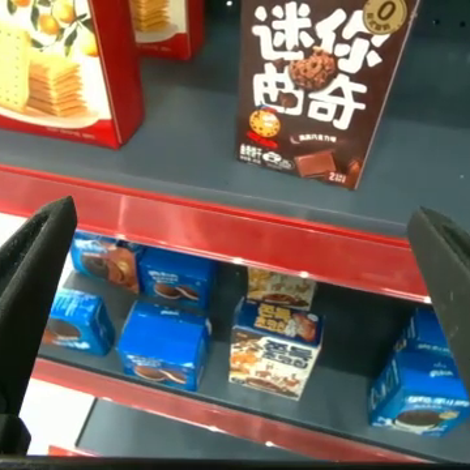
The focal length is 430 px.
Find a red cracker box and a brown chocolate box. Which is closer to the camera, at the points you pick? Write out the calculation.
Red cracker box: pixel (8, 64), depth ~ 28.3 cm
Brown chocolate box: pixel (321, 46), depth ~ 22.6 cm
Comparison: 22.6 < 28.3
Closer: brown chocolate box
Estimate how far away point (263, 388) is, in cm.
57.6
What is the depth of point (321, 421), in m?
0.558
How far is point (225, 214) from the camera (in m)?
0.281
